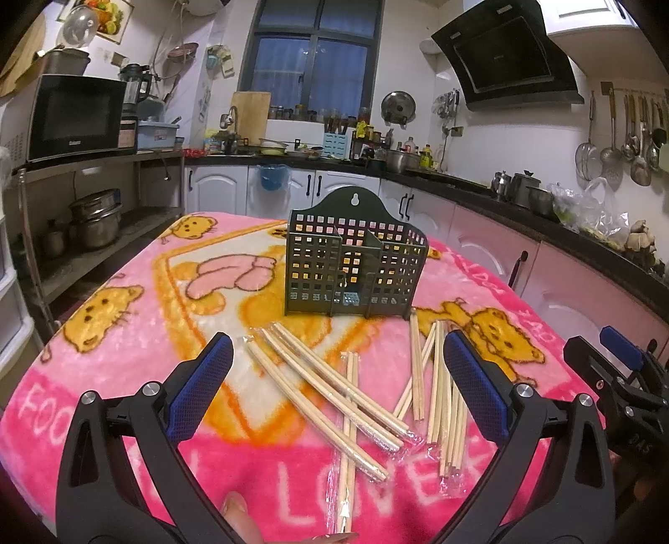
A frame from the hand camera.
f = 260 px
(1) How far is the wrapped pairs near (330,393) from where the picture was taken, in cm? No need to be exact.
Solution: About 21 cm
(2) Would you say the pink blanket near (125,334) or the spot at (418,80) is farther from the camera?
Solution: The spot at (418,80)
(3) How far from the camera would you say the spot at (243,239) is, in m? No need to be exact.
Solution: About 0.56 m
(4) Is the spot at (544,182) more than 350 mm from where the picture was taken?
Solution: Yes
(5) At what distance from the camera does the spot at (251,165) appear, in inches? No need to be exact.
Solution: About 55 in
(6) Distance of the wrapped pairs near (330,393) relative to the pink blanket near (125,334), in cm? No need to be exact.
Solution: About 25 cm
